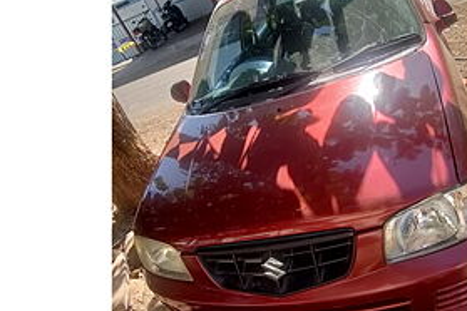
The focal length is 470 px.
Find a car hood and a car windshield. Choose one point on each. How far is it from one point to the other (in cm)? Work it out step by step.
Car hood: at (303, 161), depth ~ 188.6 cm
Car windshield: at (303, 27), depth ~ 254.5 cm
Difference in the image plane ~ 68.5 cm
Depth difference = 254.5 - 188.6 = 65.9 cm
Total distance = sqrt(difference in the image plane**2 + depth difference**2) = sqrt(68.5**2 + 65.9**2) = 95.1 cm
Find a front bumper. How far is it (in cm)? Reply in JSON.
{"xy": [340, 298], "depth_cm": 171.5}
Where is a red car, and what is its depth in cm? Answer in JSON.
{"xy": [318, 161], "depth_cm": 186.2}
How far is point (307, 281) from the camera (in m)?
1.76
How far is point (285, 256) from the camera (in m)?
1.76
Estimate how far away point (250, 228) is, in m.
1.80
